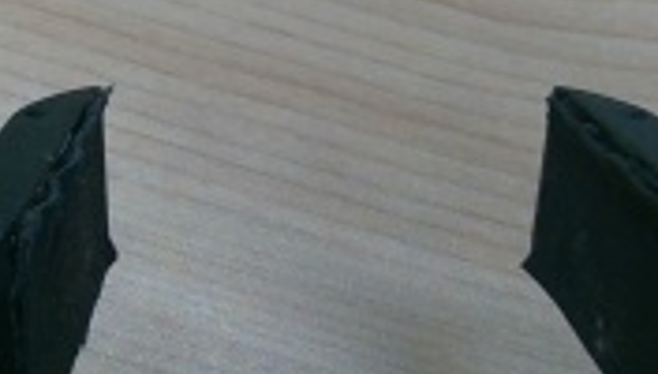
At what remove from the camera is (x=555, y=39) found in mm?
164

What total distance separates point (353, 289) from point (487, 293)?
2.2 centimetres

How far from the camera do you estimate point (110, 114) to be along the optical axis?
0.478ft

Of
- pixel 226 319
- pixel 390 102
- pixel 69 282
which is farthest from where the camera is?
pixel 390 102

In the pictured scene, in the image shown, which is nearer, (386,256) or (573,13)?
(386,256)

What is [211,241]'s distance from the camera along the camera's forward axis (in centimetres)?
13.7

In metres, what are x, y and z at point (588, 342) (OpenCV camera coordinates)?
(0.029, 0.017, 0.097)

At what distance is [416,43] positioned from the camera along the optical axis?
0.525 feet

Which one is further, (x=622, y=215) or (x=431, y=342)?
(x=431, y=342)

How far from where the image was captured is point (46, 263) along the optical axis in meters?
0.074

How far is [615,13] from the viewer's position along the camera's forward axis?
169 millimetres

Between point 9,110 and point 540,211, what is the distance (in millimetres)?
94

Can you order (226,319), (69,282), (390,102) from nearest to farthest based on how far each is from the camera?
(69,282) < (226,319) < (390,102)

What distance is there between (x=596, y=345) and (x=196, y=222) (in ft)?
0.223

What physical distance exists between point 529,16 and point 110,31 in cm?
8.4

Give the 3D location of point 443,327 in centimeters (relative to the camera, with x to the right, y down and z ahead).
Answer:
(1.8, 2.2, 13.5)

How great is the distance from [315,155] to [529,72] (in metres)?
0.046

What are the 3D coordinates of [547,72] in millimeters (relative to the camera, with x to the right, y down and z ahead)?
(42, -22, 160)

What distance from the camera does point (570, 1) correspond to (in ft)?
0.552

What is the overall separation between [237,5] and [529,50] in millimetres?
58

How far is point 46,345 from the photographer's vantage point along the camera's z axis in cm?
7.5

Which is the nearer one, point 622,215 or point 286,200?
point 622,215

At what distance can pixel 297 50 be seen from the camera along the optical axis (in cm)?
15.6
